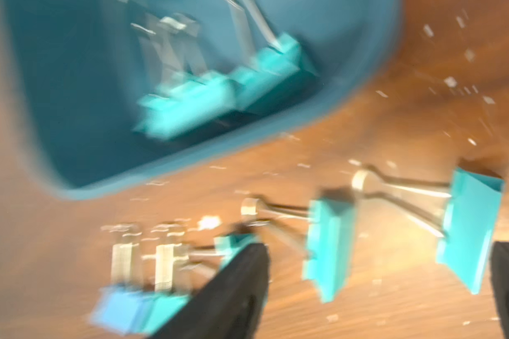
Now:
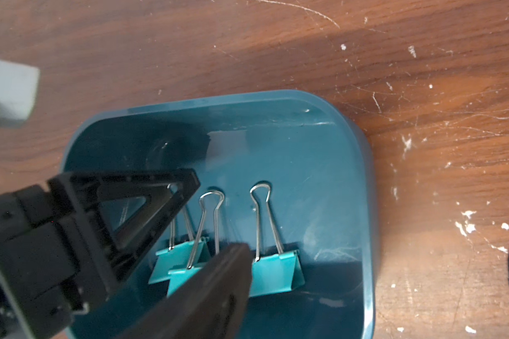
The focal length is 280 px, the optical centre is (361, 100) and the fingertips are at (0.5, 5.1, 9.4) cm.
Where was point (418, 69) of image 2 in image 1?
out of view
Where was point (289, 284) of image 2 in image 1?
[292, 64]
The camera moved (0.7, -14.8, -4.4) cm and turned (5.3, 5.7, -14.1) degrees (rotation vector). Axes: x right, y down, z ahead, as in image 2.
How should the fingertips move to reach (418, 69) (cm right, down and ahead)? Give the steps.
In image 1: out of view, so can't triangulate
Depth ≈ 21.9 cm
Right of the camera = (x − centre x) × depth ÷ focal length = (418 − 361) × 21.9 ÷ 280 = 4.5 cm
Down from the camera = (y − centre y) × depth ÷ focal length = (69 − 100) × 21.9 ÷ 280 = -2.4 cm
From the fingertips = (right, down, depth) − fingertips = (4.5, -2.4, 21.9) − (0.5, 5.1, 9.4) = (4.0, -7.5, 12.5) cm
Would closing now pinch that exact spot? no
